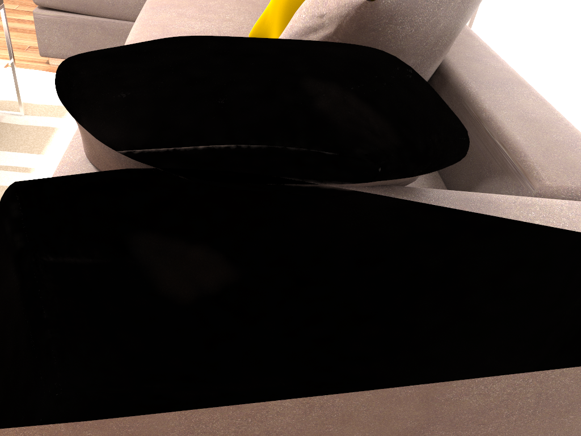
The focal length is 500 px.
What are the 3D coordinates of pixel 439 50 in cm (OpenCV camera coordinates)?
(37, -42, 126)

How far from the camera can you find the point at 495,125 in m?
1.18

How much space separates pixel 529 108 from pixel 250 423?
1016 millimetres

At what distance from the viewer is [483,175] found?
3.90ft

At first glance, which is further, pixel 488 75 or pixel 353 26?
pixel 488 75

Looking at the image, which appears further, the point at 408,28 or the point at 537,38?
the point at 537,38

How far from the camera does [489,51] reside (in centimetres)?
163

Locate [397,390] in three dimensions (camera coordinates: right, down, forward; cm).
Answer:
(19, 30, 87)

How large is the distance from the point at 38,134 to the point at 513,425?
6.98ft

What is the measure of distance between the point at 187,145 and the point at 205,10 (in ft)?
3.61

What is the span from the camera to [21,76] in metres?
2.62

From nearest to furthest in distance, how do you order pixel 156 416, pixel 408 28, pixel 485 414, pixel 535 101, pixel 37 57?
pixel 156 416, pixel 485 414, pixel 408 28, pixel 535 101, pixel 37 57

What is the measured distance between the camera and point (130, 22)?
267 cm

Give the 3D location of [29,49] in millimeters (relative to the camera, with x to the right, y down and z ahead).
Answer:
(-1519, -981, 2924)

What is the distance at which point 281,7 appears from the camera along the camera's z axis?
160 cm

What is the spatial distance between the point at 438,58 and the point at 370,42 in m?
0.36

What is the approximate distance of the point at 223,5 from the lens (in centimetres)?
218

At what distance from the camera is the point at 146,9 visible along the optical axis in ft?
6.80

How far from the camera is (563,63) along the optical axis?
67.0 inches

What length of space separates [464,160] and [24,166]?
169cm

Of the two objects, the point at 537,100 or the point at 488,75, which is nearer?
the point at 537,100

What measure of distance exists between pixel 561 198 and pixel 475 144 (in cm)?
30

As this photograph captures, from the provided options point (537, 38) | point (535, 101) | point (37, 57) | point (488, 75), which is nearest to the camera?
point (535, 101)
